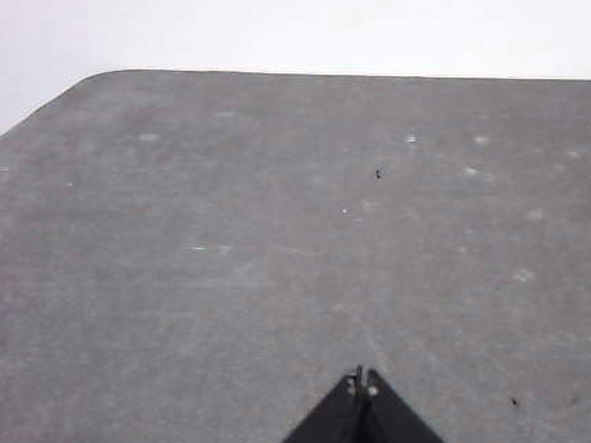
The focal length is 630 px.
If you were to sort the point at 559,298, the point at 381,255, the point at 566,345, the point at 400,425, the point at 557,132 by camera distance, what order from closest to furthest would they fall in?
the point at 400,425 < the point at 566,345 < the point at 559,298 < the point at 381,255 < the point at 557,132

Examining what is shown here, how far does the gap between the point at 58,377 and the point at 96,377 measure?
0.017 meters

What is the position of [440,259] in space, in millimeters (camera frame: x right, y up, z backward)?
(91, -24, -387)

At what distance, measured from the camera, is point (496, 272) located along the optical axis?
37.3 centimetres

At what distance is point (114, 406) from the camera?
11.46 inches

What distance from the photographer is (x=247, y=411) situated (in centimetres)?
28.3

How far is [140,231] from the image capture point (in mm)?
431

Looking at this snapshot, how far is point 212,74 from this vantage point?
2.452 ft

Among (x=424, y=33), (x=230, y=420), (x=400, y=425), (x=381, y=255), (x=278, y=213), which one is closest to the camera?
(x=400, y=425)

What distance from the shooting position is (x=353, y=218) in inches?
17.21

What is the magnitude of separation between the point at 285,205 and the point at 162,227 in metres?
0.086

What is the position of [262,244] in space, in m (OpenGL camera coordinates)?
(-0.021, -0.015, -0.411)

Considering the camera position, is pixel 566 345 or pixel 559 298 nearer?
pixel 566 345

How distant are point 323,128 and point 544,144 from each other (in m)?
0.201

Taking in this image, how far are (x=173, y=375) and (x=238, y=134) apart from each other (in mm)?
315

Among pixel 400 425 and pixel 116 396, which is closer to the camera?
pixel 400 425

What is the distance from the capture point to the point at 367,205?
1.487 feet

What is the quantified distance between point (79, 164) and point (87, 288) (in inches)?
7.27

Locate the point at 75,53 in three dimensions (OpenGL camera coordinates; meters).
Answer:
(-0.247, 0.190, -0.764)

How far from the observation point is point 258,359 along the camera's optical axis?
313mm

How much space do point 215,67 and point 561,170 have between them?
41.9cm

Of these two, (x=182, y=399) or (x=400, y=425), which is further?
(x=182, y=399)

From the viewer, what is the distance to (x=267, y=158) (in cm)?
53.1
